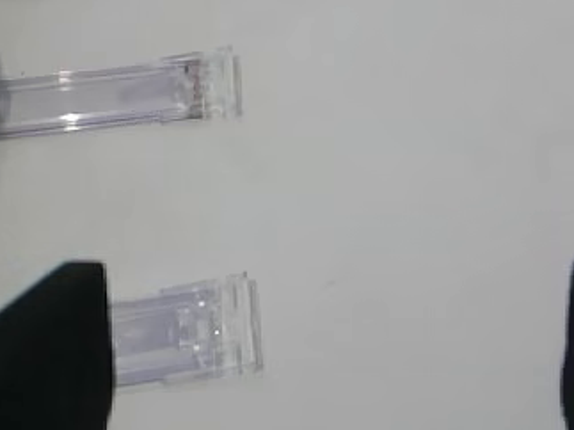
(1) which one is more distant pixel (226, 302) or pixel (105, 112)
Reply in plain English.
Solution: When pixel (226, 302) and pixel (105, 112) are compared by camera distance, the farther is pixel (105, 112).
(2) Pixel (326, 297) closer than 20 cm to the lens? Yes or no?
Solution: no
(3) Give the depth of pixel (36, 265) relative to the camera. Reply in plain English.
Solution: The distance between the lens and pixel (36, 265) is 37.4 cm.
